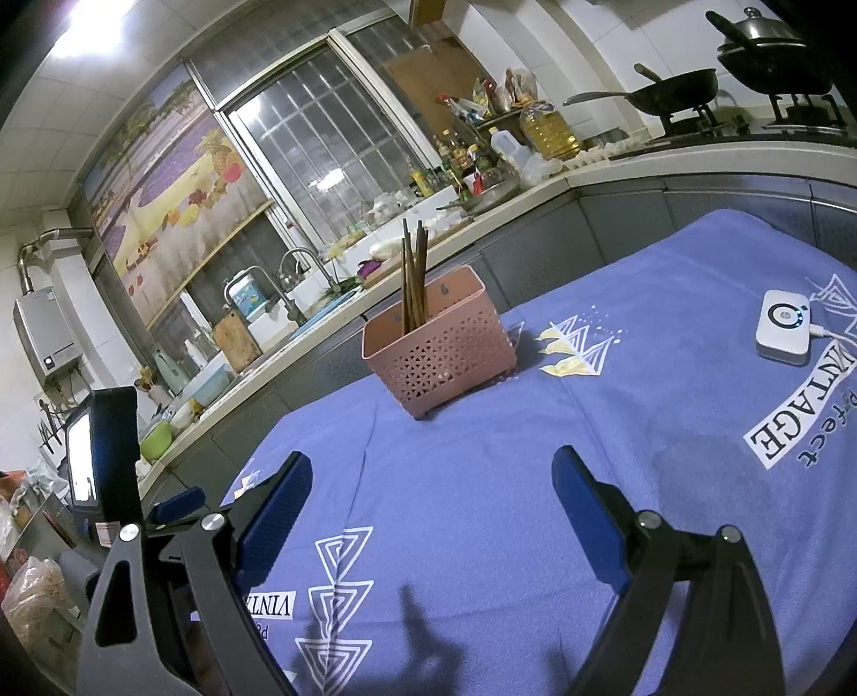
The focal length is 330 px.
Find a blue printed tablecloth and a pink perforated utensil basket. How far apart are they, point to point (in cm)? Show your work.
Blue printed tablecloth: at (482, 482), depth ≈ 27.2 cm
Pink perforated utensil basket: at (443, 355), depth ≈ 37.1 cm
Offset across the image ≈ 11.8 cm
Depth offset = 37.1 - 27.2 = 9.9 cm
Total distance = √(offset across the image² + depth offset²) = √(11.8² + 9.9²) = 15.4 cm
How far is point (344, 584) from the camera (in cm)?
24.8
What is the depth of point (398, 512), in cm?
29.4
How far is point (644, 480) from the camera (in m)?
0.182
